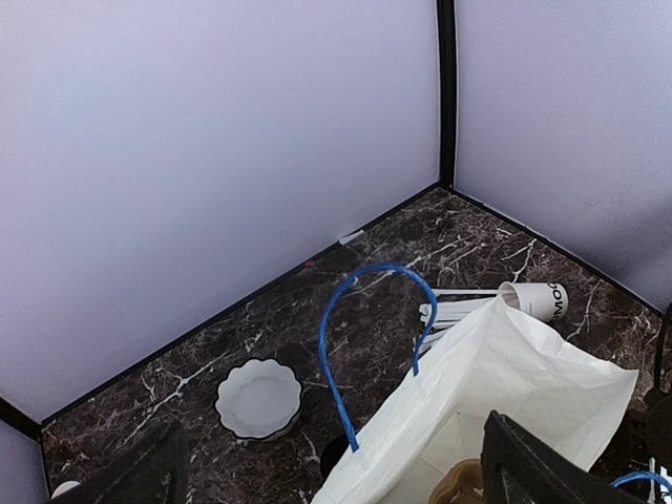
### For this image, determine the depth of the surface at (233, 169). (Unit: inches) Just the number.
23.0

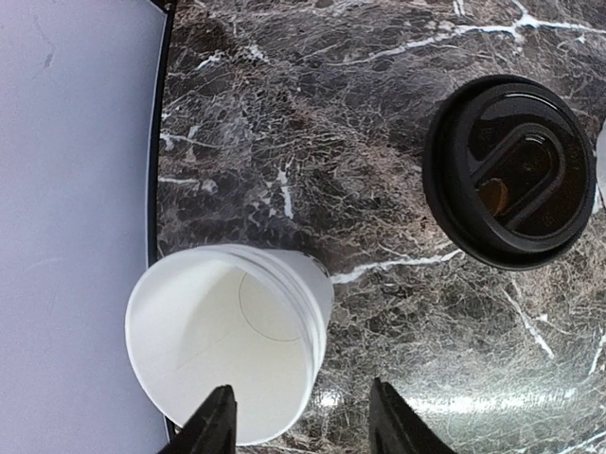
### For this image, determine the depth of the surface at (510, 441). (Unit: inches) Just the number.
8.2

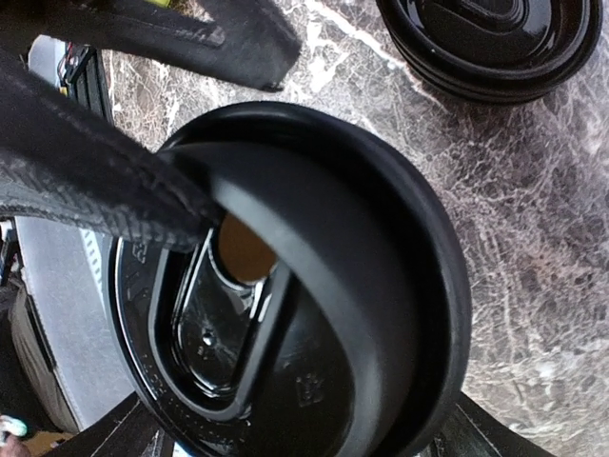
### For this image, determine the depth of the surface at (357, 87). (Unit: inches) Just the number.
6.1

